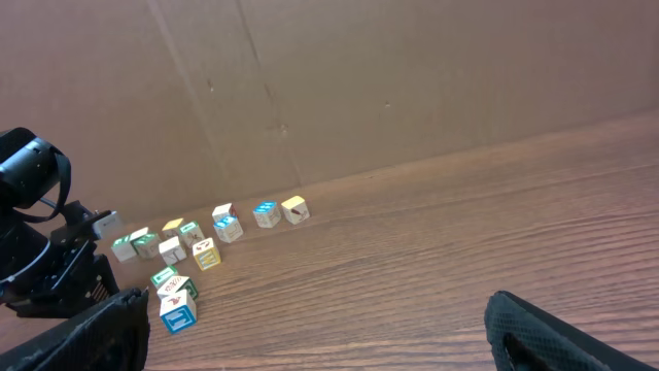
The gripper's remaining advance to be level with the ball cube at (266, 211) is 15.3 inches.
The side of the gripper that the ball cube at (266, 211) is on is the left.
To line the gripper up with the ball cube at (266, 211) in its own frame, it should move 3.9 inches left and 7.4 inches down.
